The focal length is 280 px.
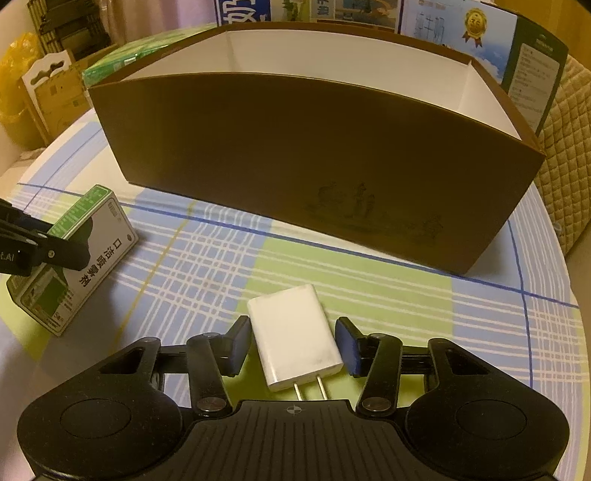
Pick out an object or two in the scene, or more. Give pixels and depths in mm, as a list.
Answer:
- white charger (294, 334): 127 mm
- checked cloth (332, 266): 199 mm

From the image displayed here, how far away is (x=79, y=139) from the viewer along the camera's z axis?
356mm

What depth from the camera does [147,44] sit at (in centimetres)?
38.9

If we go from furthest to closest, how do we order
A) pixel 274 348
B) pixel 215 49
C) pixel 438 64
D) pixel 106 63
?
pixel 106 63 > pixel 215 49 > pixel 438 64 > pixel 274 348

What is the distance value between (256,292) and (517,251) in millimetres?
237

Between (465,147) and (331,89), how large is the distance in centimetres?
7.4

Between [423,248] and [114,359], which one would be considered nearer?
[114,359]

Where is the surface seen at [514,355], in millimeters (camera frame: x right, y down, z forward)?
(161, 81, 146)

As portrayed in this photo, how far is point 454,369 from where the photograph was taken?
0.232 feet

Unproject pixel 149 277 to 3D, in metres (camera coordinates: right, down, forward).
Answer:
(-0.112, 0.027, 0.194)

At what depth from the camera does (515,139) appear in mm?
101

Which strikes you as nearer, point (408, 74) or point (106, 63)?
point (408, 74)

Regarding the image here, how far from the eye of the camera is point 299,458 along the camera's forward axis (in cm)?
4.0

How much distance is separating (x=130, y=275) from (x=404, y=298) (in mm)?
207

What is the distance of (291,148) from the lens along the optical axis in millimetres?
165

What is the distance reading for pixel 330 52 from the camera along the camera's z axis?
30.9 centimetres

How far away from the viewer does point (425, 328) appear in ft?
0.547

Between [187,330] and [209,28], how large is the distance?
1.816 feet
